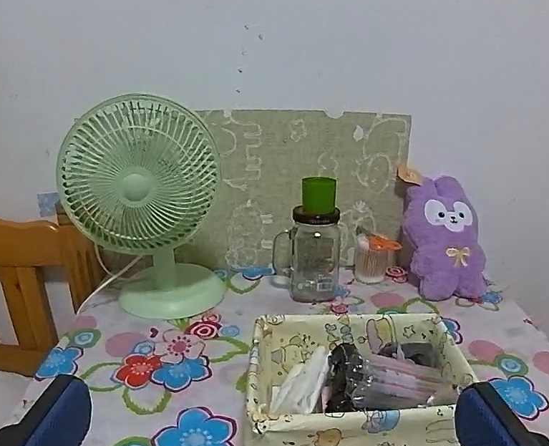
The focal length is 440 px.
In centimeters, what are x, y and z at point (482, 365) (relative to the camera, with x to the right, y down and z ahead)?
(26.6, 17.8, 49.7)

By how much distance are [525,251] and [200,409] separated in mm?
736

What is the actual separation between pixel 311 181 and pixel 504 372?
379mm

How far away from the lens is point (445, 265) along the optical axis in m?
0.664

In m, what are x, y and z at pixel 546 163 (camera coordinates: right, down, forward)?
(0.553, -0.129, 0.772)

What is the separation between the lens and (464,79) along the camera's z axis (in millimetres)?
720

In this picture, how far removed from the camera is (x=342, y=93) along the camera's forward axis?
723mm

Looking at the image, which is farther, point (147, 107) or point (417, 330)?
point (147, 107)

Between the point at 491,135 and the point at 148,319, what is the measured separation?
68.3cm

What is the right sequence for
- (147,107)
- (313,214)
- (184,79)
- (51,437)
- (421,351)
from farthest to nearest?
(184,79) > (313,214) > (147,107) > (421,351) > (51,437)

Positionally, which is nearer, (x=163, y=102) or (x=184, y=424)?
(x=184, y=424)

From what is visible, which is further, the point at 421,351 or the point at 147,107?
the point at 147,107

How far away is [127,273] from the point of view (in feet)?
2.518

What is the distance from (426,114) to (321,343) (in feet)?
1.606

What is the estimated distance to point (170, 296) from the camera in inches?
25.54

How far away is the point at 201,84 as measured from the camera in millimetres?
707

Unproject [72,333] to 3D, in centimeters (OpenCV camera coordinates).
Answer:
(-28.8, 15.5, 56.8)

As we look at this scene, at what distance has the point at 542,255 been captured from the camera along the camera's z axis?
0.830m

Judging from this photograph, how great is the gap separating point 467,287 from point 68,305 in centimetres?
74.2

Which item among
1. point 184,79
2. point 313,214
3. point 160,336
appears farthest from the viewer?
point 184,79

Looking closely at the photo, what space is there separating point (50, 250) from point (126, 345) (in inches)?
11.93

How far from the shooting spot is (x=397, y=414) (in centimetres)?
29.6

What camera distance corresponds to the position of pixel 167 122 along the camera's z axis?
1.677 feet
